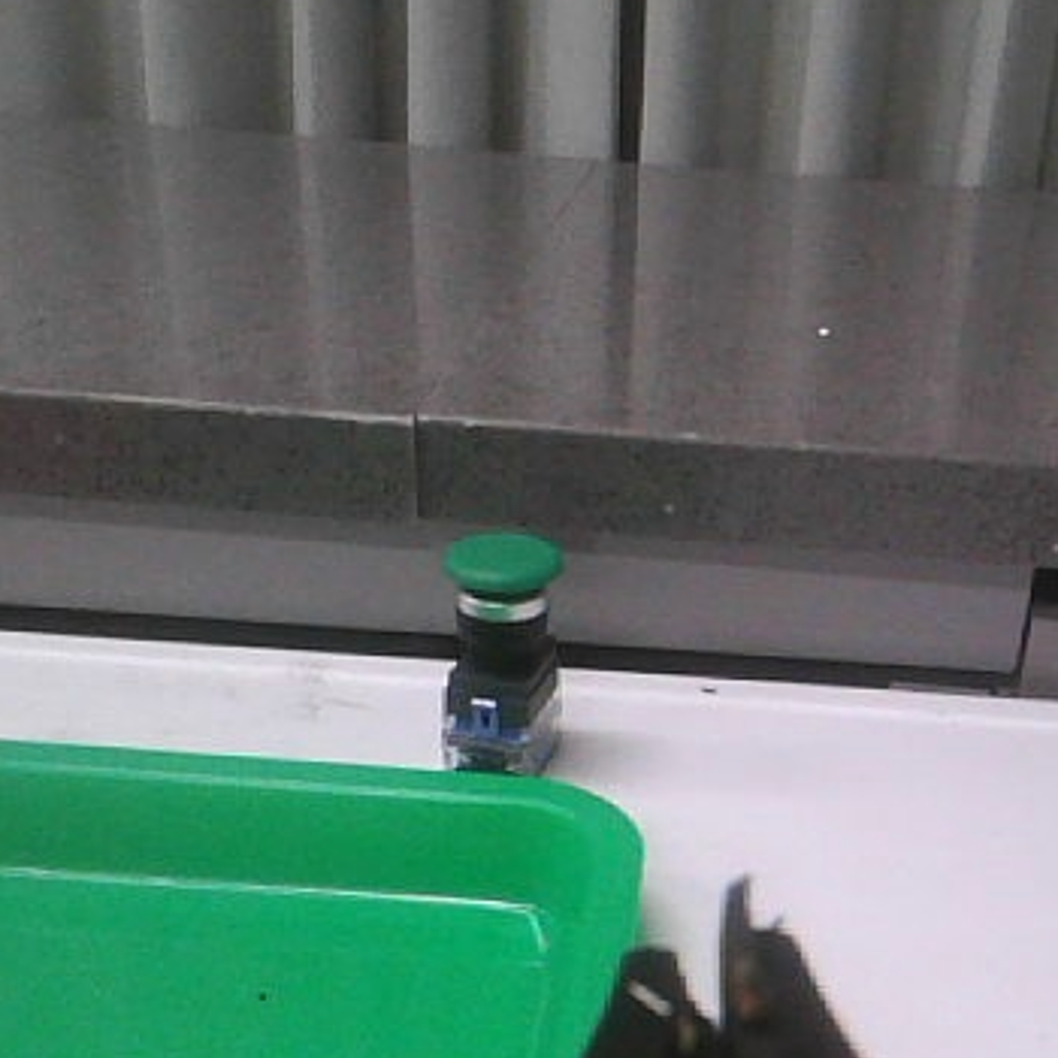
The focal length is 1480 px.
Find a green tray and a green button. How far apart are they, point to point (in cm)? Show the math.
Green tray: at (134, 1056), depth ≈ 36.1 cm
Green button: at (485, 563), depth ≈ 46.2 cm
Difference across the image ≈ 14.3 cm
Depth difference = 46.2 - 36.1 = 10.1 cm
Total distance = √(difference across the image² + depth difference²) = √(14.3² + 10.1²) = 17.5 cm
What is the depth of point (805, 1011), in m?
0.099
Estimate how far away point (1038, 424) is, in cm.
55.9
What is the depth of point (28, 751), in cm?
42.8
